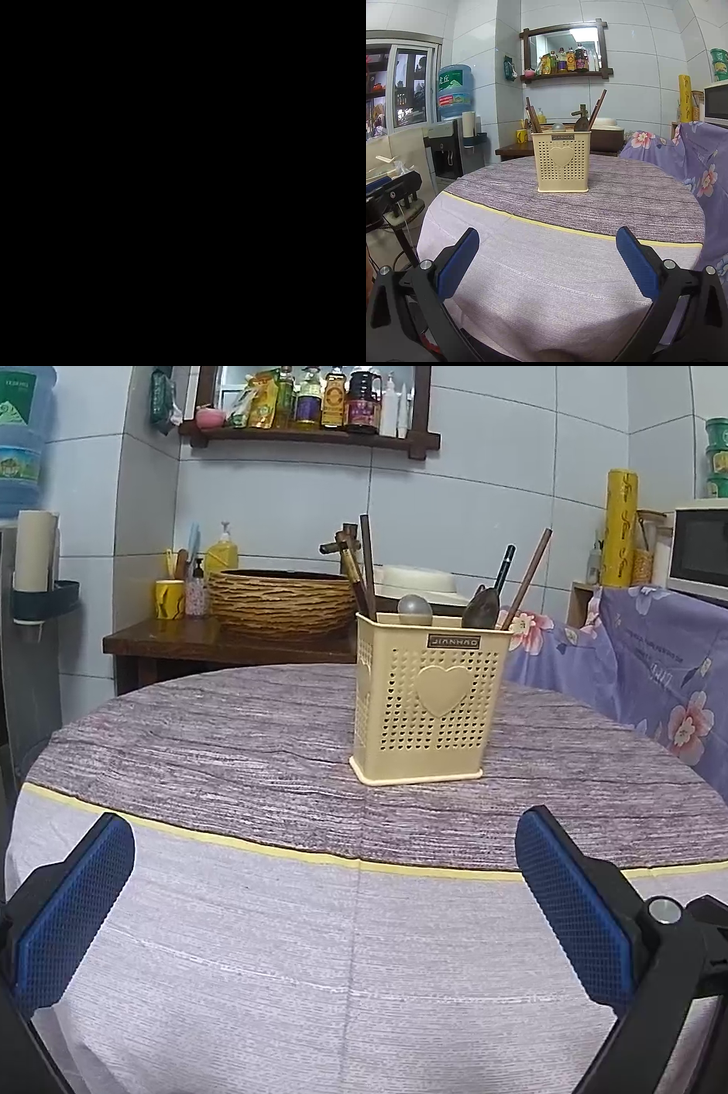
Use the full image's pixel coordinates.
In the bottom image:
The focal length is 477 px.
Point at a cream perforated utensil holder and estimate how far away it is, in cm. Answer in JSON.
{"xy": [426, 700], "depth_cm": 42.7}
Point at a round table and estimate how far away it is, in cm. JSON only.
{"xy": [245, 970], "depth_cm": 22.0}
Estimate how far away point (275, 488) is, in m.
1.35
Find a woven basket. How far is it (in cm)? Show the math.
Pixel: (281, 601)
Opposite edges: (280, 637), (282, 570)
Span in pixels = √((282 − 280)² + (637 − 570)²) = 67 px
Real span ≈ 14.6 cm
Distance = focal length × real span ÷ span in pixels = 477 × 14.6 ÷ 67 = 103.9 cm
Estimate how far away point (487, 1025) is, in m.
0.18
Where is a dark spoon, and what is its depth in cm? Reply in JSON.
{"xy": [483, 607], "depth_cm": 44.9}
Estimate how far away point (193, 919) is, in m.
0.25
